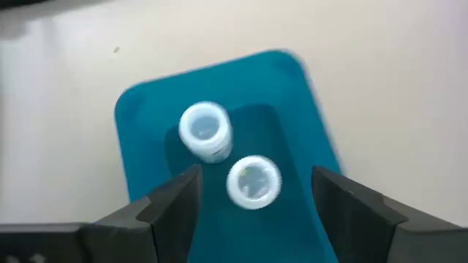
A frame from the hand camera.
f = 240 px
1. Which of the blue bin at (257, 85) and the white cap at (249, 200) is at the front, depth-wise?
the white cap
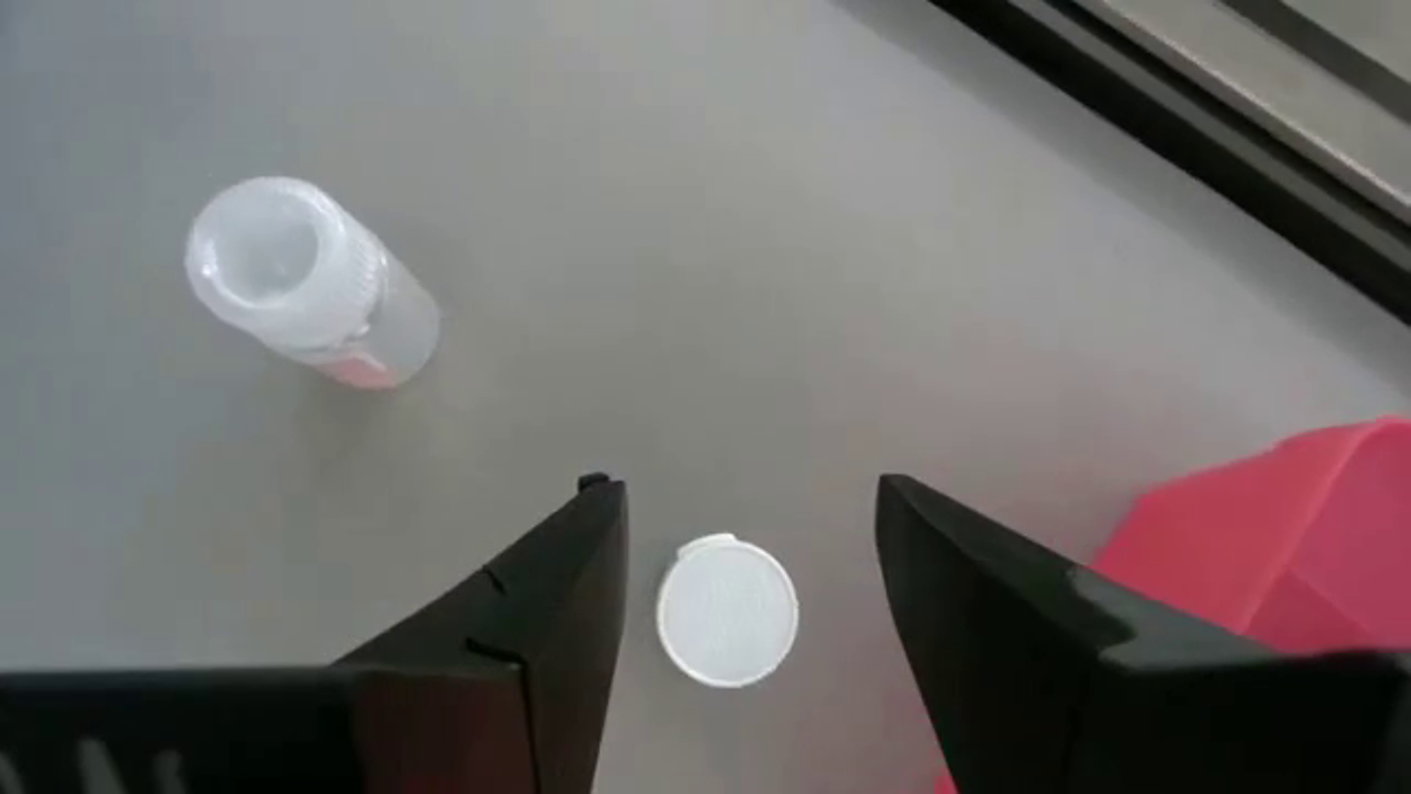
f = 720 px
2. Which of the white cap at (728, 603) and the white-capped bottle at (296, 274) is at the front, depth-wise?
the white-capped bottle
